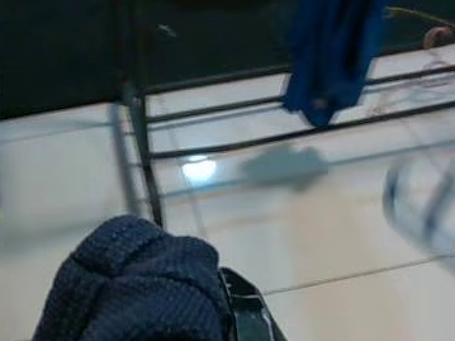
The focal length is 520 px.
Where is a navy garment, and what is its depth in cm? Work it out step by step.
Location: (339, 23)
Opposite edges: (300, 13), (380, 28)
Span in pixels = √((380 − 300)² + (28 − 13)²) = 81 px
Physical span ≈ 13.5 cm
Distance from the camera = focal length × physical span ÷ span in pixels = 520 × 13.5 ÷ 81 = 86.7 cm
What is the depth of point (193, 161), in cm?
121.6
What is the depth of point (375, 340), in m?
0.923
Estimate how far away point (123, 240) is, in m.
0.101
